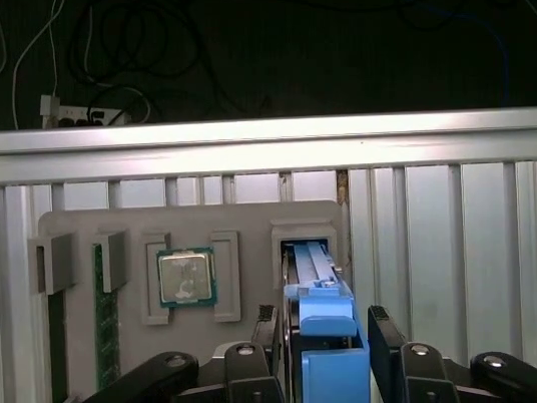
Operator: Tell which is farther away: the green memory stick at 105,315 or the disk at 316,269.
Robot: the green memory stick
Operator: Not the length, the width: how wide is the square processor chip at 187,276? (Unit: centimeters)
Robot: 3.6 centimeters
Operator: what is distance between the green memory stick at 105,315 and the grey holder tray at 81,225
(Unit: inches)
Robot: 2.5 inches
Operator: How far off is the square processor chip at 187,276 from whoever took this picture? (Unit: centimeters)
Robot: 25.7 centimeters
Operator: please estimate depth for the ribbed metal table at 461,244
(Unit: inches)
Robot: 11.1 inches
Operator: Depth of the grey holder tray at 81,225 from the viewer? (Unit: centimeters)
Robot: 26.7 centimeters
